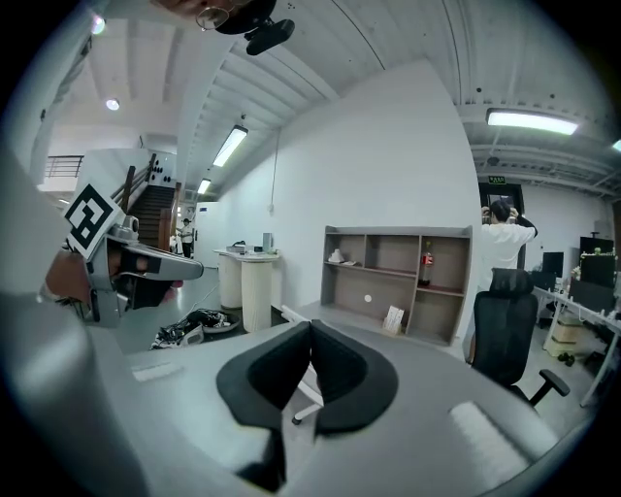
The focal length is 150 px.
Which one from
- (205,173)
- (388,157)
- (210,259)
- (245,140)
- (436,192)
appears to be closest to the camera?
(436,192)

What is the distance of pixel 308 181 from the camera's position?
136.4cm

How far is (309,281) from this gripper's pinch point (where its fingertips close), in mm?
1248

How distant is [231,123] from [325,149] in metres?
1.611

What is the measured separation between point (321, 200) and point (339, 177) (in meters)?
0.247

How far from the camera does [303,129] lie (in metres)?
1.441

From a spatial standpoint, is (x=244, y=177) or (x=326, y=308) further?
(x=244, y=177)

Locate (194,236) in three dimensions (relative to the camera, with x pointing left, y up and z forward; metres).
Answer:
(3.432, 0.355, 3.696)

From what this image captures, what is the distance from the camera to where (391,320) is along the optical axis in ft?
2.374

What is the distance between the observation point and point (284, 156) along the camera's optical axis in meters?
1.656

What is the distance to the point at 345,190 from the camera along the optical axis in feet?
3.549

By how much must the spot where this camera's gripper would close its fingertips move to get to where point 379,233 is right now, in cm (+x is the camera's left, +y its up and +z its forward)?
(-41.4, 14.0, 70.0)

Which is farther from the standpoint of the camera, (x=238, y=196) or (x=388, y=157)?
(x=238, y=196)

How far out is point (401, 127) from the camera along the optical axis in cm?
75.6

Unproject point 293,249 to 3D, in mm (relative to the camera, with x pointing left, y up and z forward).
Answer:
(169, -17, 1484)

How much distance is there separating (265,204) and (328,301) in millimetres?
1506

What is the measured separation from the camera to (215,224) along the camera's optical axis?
3.725 m

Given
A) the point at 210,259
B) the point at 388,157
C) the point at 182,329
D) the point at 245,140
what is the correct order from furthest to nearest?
1. the point at 210,259
2. the point at 245,140
3. the point at 182,329
4. the point at 388,157

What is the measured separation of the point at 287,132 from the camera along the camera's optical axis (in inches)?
64.75

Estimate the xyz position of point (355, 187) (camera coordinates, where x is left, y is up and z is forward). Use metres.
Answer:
(-0.341, 0.453, 1.026)

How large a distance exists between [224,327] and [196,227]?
12.665 feet

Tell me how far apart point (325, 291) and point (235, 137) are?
209.4cm

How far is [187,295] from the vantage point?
71.73 inches

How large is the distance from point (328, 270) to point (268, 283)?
0.593 meters

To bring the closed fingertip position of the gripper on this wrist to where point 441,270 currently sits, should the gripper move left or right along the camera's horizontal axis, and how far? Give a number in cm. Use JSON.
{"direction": "right", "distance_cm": 72.4}

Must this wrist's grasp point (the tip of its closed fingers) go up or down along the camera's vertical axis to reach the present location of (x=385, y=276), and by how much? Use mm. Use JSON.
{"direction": "down", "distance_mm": 126}

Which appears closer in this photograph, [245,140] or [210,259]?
[245,140]
